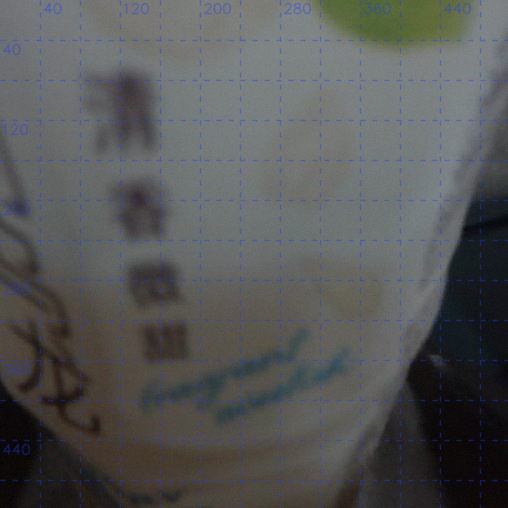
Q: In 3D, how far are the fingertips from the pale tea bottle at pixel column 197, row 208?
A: 3.4 in
